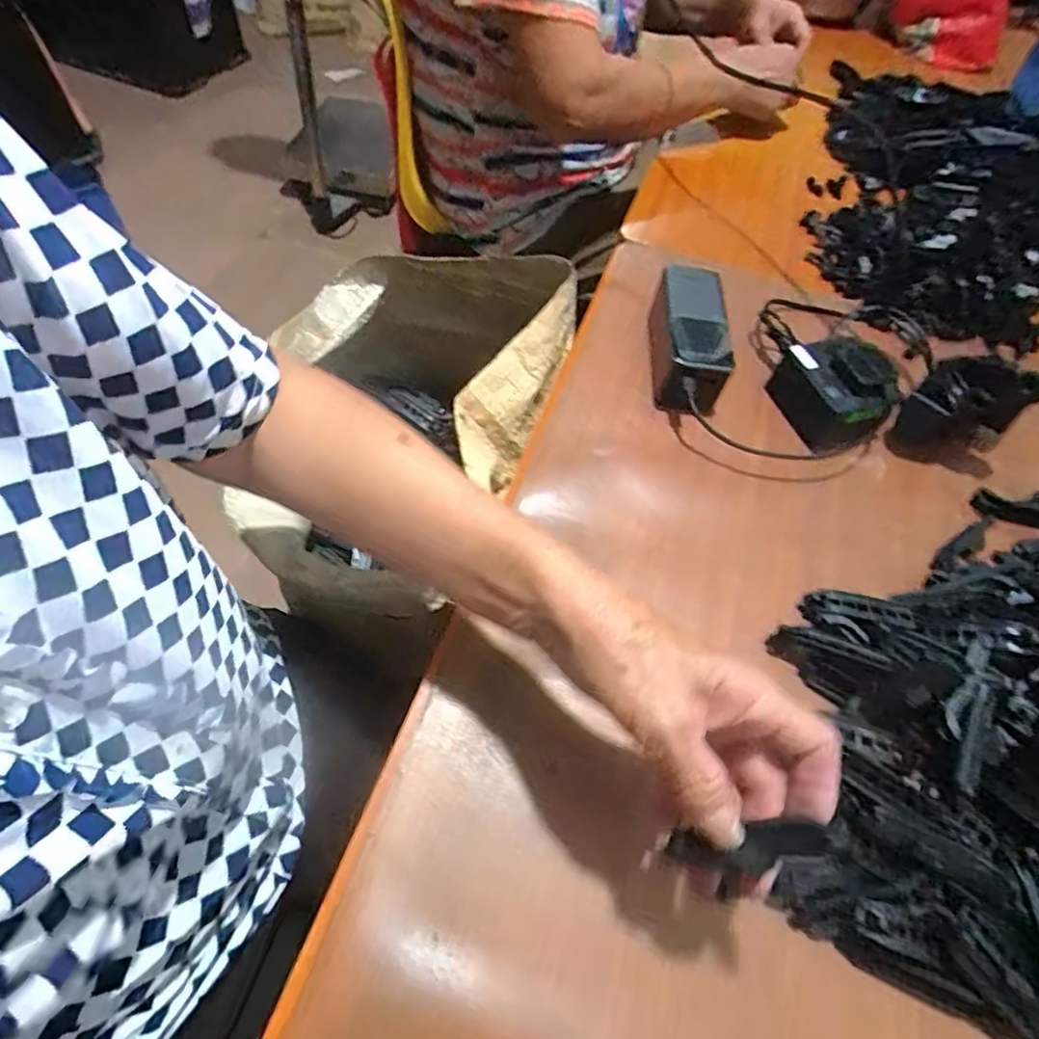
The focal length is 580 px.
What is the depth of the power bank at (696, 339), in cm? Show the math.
Endpoints: (689, 265), (700, 413)
True size ≈ 13.1 cm
Size in pixels = √((700 - 689)² + (413 - 265)²) = 148 px
Depth = focal length × true size / size in pixels = 580 × 13.1 / 148 = 51.3 cm
